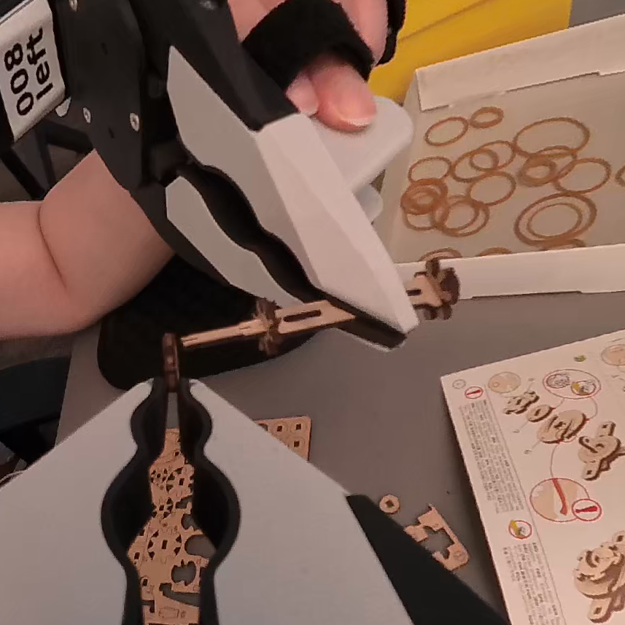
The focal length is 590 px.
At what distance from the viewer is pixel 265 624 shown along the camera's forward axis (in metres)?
0.068

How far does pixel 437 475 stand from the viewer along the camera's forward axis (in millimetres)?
318

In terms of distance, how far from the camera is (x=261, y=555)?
80 millimetres

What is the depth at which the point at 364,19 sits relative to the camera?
239mm

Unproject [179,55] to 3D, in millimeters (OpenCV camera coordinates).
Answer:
(-40, -69, 177)

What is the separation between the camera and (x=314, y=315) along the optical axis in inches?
6.77

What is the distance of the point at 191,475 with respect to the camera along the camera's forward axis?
0.355m

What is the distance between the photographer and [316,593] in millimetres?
74

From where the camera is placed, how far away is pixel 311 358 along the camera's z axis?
393 millimetres

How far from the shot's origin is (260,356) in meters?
0.400
